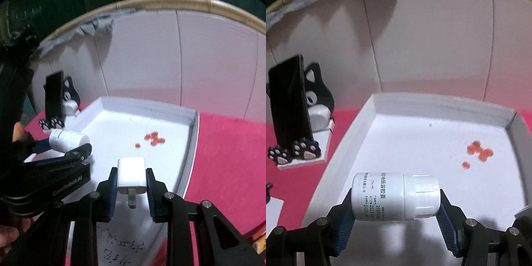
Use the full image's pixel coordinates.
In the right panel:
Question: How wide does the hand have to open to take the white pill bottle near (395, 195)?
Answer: About 3.3 cm.

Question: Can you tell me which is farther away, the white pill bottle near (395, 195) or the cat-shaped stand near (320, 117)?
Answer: The cat-shaped stand.

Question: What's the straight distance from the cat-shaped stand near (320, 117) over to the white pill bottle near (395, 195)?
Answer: About 20.4 cm.

